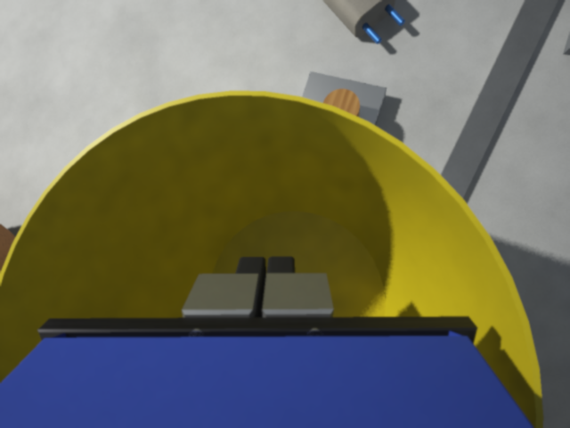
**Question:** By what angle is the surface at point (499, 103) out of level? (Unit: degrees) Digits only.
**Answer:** 0

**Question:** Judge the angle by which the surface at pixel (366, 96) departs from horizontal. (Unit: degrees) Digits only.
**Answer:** 0

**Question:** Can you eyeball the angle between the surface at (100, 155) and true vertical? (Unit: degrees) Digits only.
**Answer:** 0

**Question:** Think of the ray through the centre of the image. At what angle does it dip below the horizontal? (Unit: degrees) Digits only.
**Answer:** 77

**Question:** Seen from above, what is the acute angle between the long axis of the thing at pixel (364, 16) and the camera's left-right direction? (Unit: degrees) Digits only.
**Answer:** 54

